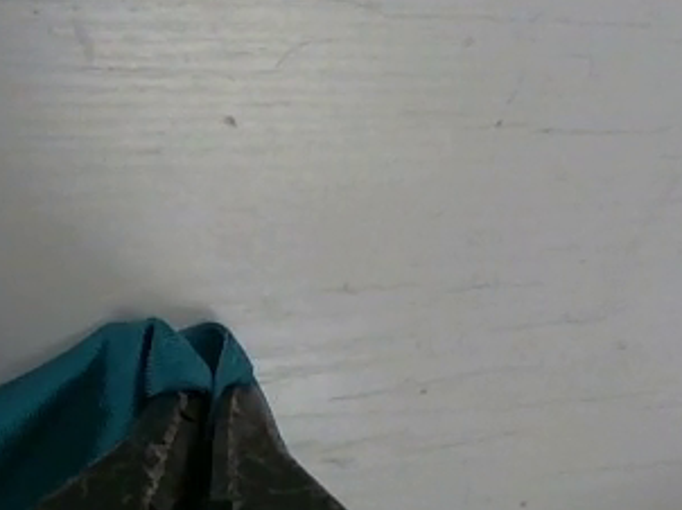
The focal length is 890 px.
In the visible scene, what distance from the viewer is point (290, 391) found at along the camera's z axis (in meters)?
0.157

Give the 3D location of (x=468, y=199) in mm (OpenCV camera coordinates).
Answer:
(23, -10, 164)

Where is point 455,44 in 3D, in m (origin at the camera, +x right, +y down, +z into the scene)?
(0.019, -0.036, 0.157)

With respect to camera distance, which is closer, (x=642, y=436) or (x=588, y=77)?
(x=588, y=77)

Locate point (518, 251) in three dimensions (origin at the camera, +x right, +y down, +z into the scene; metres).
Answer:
(0.033, 0.000, 0.171)

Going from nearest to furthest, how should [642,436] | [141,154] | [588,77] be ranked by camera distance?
[141,154] < [588,77] < [642,436]

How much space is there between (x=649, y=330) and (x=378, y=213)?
0.068 meters

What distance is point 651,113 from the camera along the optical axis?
6.97 inches

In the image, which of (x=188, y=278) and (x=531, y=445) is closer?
(x=188, y=278)

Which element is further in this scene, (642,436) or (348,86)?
(642,436)

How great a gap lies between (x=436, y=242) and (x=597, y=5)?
51 millimetres

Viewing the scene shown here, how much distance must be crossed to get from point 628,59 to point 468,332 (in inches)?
2.30

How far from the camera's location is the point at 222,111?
0.143m

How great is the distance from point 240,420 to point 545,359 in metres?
0.080

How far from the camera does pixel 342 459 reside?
0.106 m

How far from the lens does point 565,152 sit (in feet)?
0.561

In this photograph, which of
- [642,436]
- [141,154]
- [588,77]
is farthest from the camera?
[642,436]

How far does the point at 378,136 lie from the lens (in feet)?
0.508

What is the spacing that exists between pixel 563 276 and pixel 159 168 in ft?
0.269

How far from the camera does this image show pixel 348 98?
0.497 ft

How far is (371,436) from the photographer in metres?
0.166

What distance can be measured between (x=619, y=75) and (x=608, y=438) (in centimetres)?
7.4

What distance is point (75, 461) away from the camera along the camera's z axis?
0.111m
